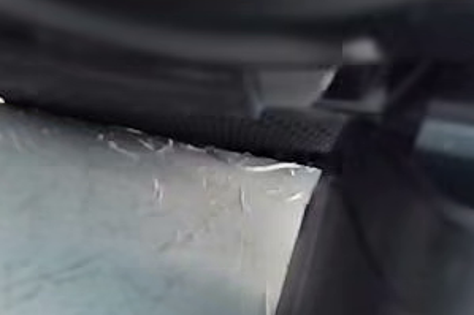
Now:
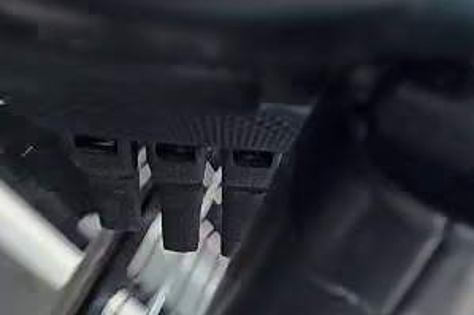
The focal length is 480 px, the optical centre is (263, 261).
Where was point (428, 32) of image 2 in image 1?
on the gripper
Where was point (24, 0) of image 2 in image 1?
on the gripper
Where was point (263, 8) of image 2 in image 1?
on the gripper
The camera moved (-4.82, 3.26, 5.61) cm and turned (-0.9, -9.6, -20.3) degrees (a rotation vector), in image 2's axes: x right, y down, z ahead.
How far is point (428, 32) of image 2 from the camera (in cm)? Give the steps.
In image 1: it moves with the camera, so can't triangulate
Depth by eye ≈ 4.8 cm
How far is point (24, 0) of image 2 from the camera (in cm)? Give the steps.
In image 1: it moves with the camera, so can't triangulate
Depth by eye ≈ 4.5 cm
